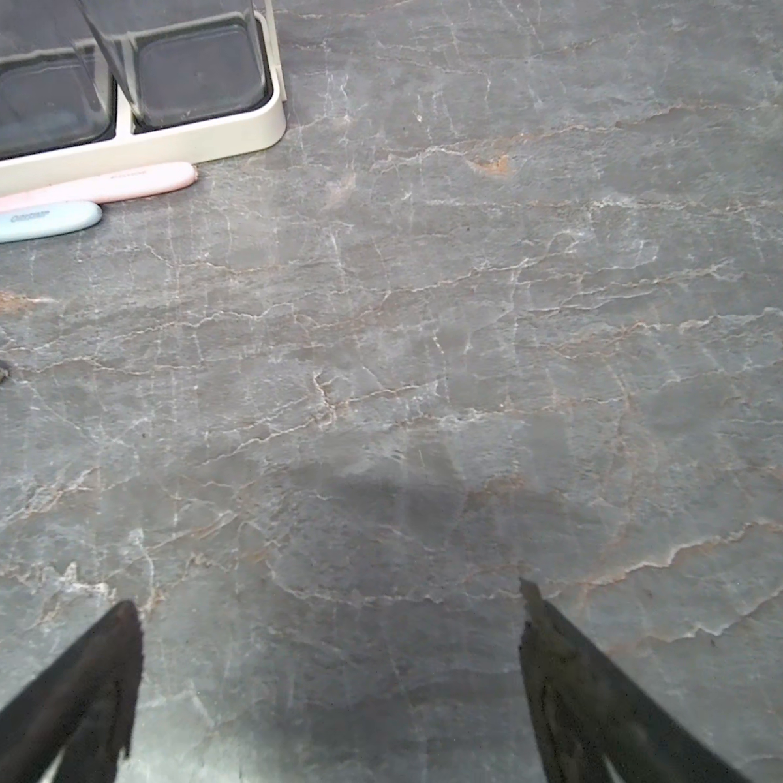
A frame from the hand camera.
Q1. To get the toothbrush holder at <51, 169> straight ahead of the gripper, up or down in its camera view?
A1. up

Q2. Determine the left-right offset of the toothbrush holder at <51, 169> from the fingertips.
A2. 13.7 cm left

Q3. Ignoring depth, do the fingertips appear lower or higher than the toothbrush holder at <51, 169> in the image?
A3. lower

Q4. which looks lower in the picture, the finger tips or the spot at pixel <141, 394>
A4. the finger tips

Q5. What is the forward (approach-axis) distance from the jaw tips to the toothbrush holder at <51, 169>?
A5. 17.2 cm

